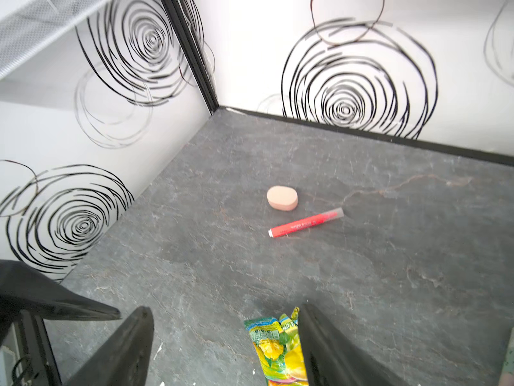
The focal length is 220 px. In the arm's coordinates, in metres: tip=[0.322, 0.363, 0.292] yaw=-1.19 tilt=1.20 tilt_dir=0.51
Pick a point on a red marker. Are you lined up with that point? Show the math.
Red marker: pixel (304, 225)
Where the gripper would land if lowered straight down: (283, 365)
Error right in the picture ≈ 0.065 m
Error up in the picture ≈ 0.192 m
Picture right, in the arm's axes = (cos(yaw), sin(yaw)) = (cos(-1.19), sin(-1.19)) = (0.372, -0.928)
Picture up, in the arm's axes = (-sin(yaw), cos(yaw)) = (0.928, 0.372)
Move = error right × picture right + error up × picture up = 0.065 × (0.372, -0.928) + 0.192 × (0.928, 0.372) = (0.202, 0.011) m
New position = tip + move = (0.322, 0.363) + (0.202, 0.011) = (0.524, 0.374) m
Length of the move = √(0.202² + 0.011²) = 0.202 m
Lined up (within 0.02 m)? 0.202 ≥ 0.02, so no
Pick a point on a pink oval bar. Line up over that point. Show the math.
Pink oval bar: pixel (282, 197)
Where the gripper would land if lowered straight down: (283, 365)
Error right in the picture ≈ 0.036 m
Error up in the picture ≈ 0.245 m
Picture right, in the arm's axes = (cos(yaw), sin(yaw)) = (cos(-1.19), sin(-1.19)) = (0.372, -0.928)
Picture up, in the arm's axes = (-sin(yaw), cos(yaw)) = (0.928, 0.372)
Move = error right × picture right + error up × picture up = 0.036 × (0.372, -0.928) + 0.245 × (0.928, 0.372) = (0.241, 0.058) m
New position = tip + move = (0.322, 0.363) + (0.241, 0.058) = (0.563, 0.421) m
Length of the move = √(0.241² + 0.058²) = 0.248 m
Lined up before the move (within 0.02 m)? 0.248 ≥ 0.02, so no
